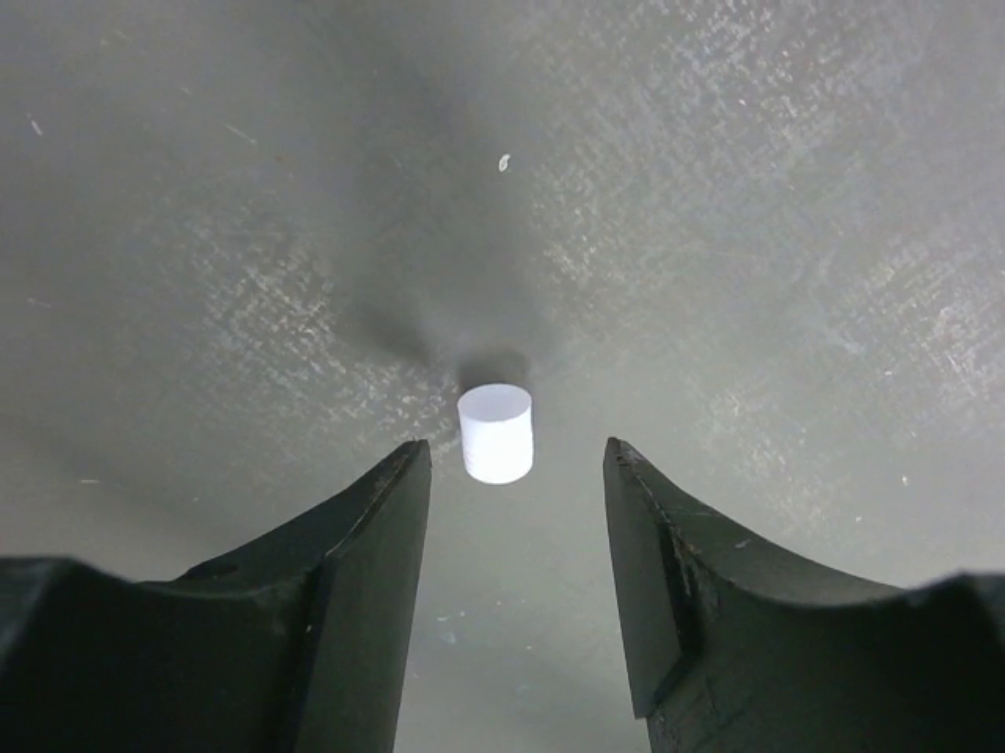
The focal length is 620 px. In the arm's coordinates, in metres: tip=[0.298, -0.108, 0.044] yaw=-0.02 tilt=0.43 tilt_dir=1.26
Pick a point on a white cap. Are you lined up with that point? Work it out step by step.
White cap: at (498, 435)
Going straight down, the gripper lands at: (514, 456)
Gap right in the image ~ -0.004 m
Gap up in the image ~ 0.007 m
Image right, in the arm's axes = (cos(yaw), sin(yaw)) = (cos(-0.02), sin(-0.02)) = (1.000, -0.020)
Image up, in the arm's axes = (-sin(yaw), cos(yaw)) = (0.020, 1.000)
Move = gap right * image right + gap up * image up = -0.004 * (1.000, -0.020) + 0.007 * (0.020, 1.000) = (-0.004, 0.007) m
Target = tip + move = (0.298, -0.108) + (-0.004, 0.007) = (0.294, -0.101) m
Length of the move = sqrt((-0.004)**2 + 0.007**2) = 0.008 m
Lined up (within 0.02 m)? 0.008 < 0.02, so yes
